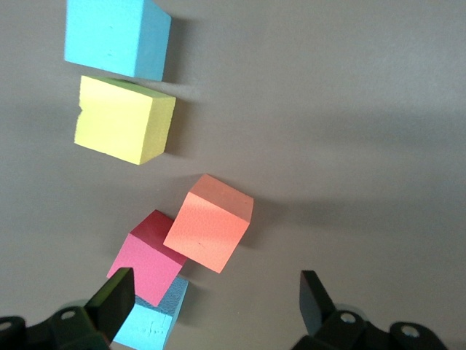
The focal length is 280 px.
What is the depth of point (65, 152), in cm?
31.3
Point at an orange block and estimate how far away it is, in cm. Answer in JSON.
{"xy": [209, 222], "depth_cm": 24.9}
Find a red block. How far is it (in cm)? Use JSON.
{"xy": [146, 257], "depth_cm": 27.0}
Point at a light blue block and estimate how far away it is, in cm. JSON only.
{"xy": [149, 322], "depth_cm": 29.4}
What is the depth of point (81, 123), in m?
0.240
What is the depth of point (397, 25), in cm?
24.3
